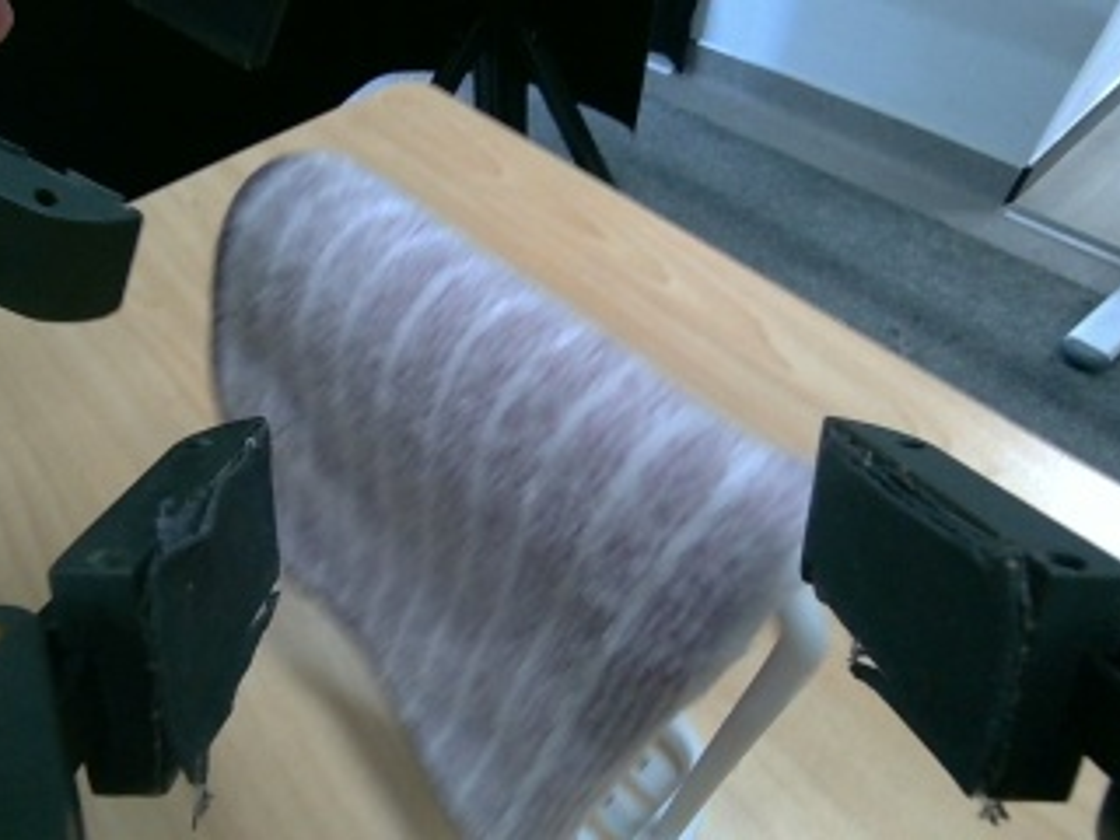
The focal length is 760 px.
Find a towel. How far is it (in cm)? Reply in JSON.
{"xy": [505, 526], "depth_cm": 14.3}
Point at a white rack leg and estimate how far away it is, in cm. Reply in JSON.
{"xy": [754, 712], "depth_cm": 13.6}
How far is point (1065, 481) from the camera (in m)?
0.33
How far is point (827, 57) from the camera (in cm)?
149.6
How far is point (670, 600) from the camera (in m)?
0.12
